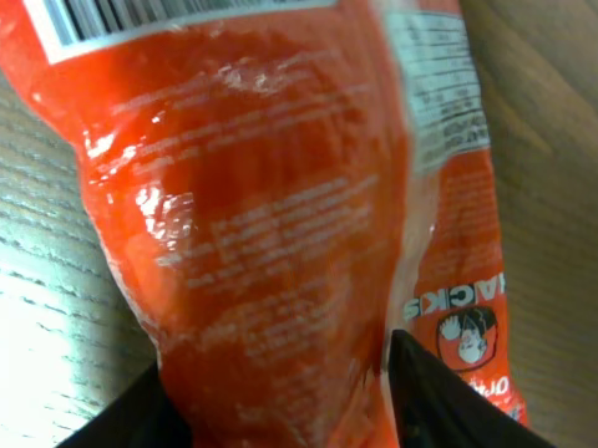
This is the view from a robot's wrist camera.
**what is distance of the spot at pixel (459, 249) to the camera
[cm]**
10.9

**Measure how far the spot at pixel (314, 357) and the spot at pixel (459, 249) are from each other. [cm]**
5.7

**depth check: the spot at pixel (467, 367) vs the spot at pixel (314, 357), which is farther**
spot at pixel (467, 367)

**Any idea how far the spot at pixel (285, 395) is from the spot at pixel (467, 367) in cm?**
6.3

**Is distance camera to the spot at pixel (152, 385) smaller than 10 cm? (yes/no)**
Yes.

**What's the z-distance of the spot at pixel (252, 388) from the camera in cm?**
6.9

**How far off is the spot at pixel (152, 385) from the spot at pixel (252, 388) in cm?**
1.8

